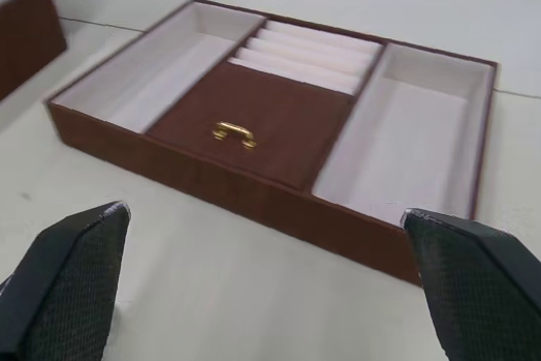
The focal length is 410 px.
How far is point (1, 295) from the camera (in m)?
0.062
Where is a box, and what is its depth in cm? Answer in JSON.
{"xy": [316, 130], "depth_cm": 20.7}
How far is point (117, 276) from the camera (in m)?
0.095
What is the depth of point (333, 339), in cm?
15.9
